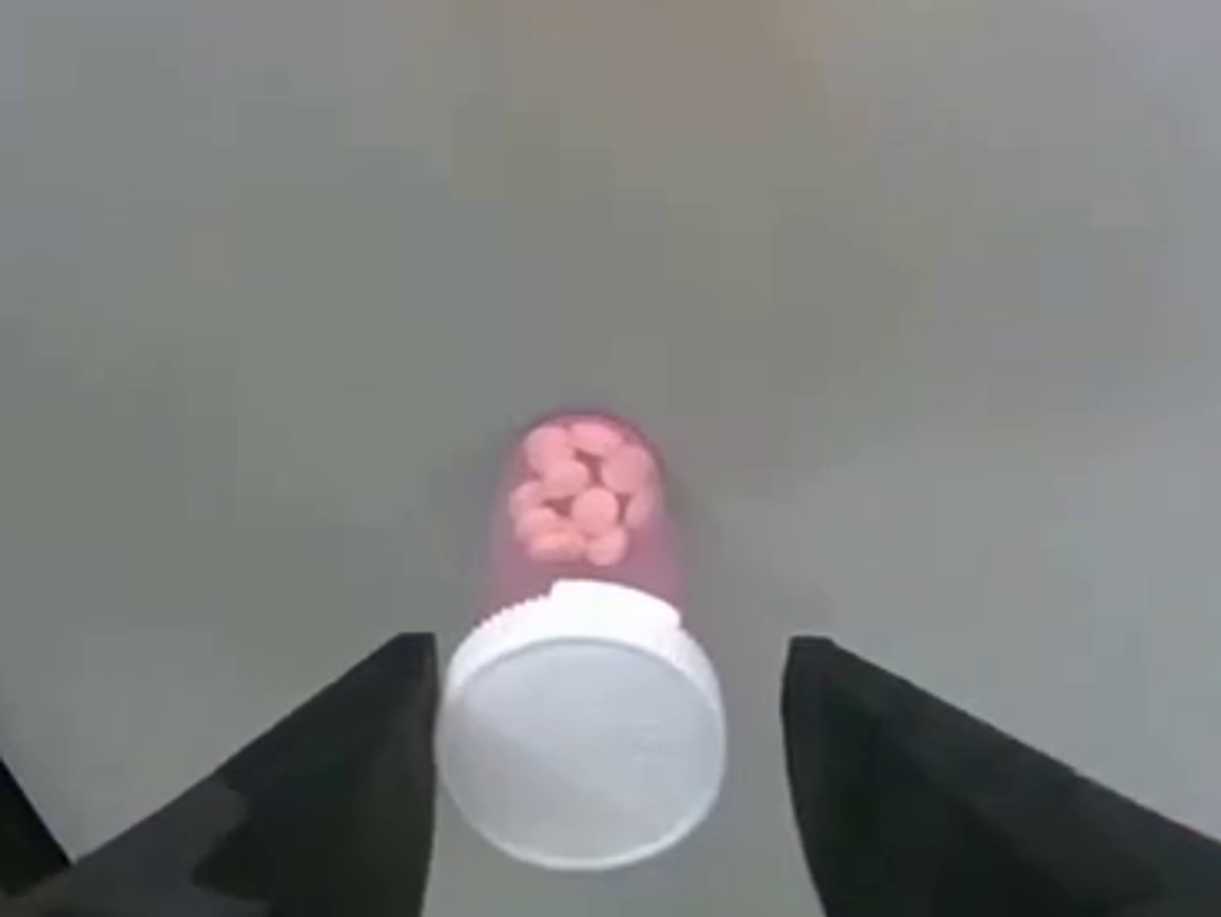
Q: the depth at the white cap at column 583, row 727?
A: Around 8.6 centimeters.
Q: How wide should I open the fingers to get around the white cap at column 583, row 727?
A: Around 2.3 centimeters.
